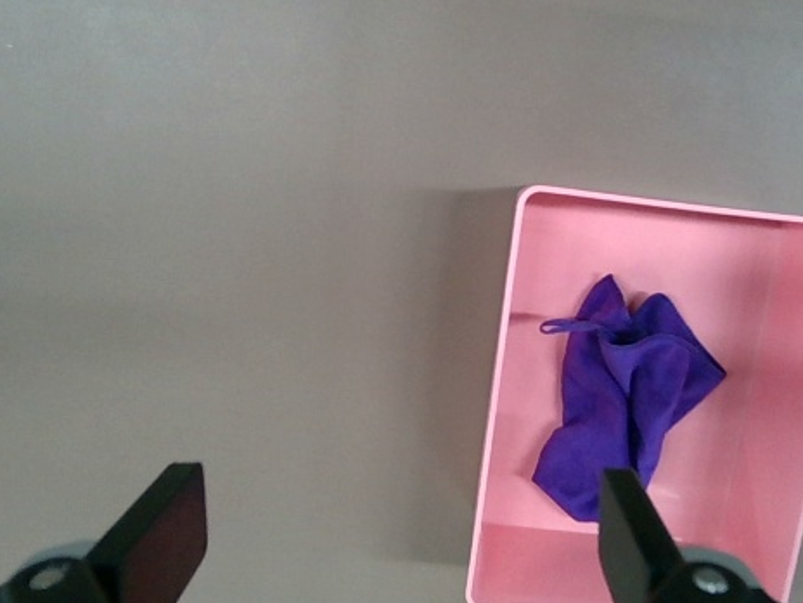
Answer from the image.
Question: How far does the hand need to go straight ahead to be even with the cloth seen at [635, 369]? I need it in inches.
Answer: roughly 14.0 in

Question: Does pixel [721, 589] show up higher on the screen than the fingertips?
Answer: no

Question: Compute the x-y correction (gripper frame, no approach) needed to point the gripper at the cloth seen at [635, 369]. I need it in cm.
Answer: 15.8 cm right / 8.6 cm down

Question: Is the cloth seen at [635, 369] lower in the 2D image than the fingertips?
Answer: no

